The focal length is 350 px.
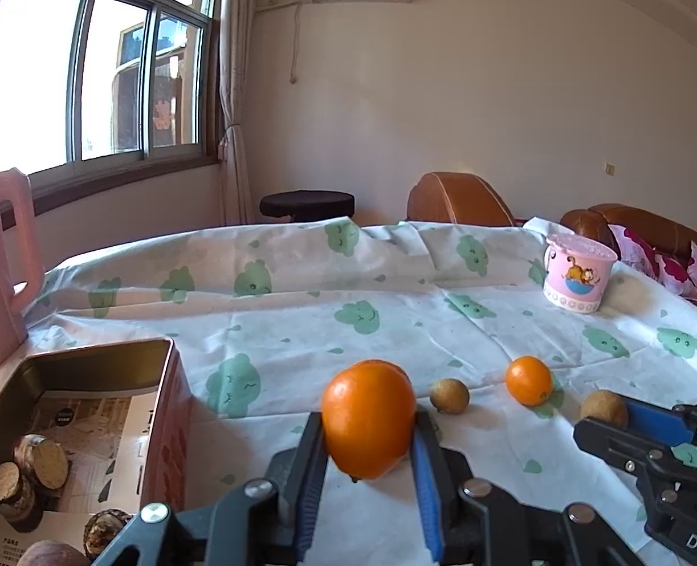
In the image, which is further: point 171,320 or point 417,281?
point 417,281

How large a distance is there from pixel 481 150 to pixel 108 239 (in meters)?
2.364

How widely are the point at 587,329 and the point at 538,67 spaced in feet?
8.610

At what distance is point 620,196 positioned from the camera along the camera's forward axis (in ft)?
7.242

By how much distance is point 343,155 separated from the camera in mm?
2410

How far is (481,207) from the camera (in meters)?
1.325

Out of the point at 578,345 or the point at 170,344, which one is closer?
the point at 170,344

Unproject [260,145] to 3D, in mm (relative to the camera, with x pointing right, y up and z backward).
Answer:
(-653, 1037, -2408)

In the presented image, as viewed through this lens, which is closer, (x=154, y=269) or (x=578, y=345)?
(x=578, y=345)

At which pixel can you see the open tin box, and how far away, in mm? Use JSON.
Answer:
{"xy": [168, 378], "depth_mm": 181}

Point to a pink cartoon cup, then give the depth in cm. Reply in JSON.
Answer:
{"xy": [578, 279], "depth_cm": 36.8}

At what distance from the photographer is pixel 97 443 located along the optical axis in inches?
6.84

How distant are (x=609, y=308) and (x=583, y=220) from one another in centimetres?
218.6

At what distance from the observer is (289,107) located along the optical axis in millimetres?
2310

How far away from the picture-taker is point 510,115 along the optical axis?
215.5cm

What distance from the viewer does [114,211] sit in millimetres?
1281

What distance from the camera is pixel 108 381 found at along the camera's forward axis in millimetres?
217

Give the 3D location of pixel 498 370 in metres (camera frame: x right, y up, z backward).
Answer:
(0.126, -0.070, -0.265)

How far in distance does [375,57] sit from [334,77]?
330mm
